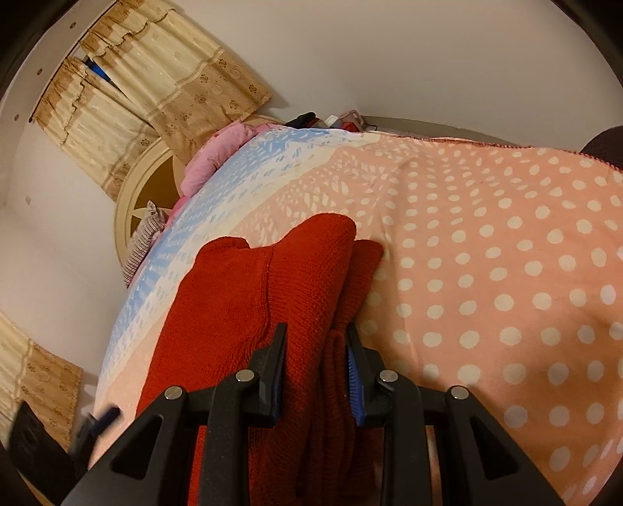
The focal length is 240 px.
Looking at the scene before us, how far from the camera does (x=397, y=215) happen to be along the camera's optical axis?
191 millimetres

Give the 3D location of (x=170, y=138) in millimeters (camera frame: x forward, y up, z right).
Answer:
(1318, 939, -1028)

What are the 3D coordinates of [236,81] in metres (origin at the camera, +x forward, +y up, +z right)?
(1.257, 1.331, -0.551)

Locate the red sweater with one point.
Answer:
(280, 296)

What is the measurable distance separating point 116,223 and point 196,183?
3.528ft

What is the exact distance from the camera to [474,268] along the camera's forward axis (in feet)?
0.37

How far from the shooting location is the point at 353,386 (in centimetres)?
7.6

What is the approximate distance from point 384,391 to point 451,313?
0.213 feet

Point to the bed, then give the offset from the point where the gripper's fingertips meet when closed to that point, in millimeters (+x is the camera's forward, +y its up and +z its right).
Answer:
(505, 273), offset (-36, 34, 96)

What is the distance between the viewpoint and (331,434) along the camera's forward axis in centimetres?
7.7

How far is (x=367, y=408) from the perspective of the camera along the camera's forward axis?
63 millimetres

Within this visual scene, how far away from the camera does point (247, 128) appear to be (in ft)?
3.75

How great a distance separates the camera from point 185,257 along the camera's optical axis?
52.8cm

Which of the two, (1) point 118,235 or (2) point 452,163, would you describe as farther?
(1) point 118,235

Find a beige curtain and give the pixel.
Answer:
(155, 90)

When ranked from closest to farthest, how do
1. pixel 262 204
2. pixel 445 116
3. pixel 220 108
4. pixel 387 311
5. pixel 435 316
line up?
pixel 435 316, pixel 387 311, pixel 262 204, pixel 445 116, pixel 220 108

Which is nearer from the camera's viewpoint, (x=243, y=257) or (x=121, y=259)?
(x=243, y=257)

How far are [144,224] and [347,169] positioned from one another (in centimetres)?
176.0

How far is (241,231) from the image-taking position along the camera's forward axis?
37.5cm

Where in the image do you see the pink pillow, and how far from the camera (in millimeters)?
(217,156), 1152 millimeters

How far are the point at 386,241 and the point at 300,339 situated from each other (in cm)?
11.7
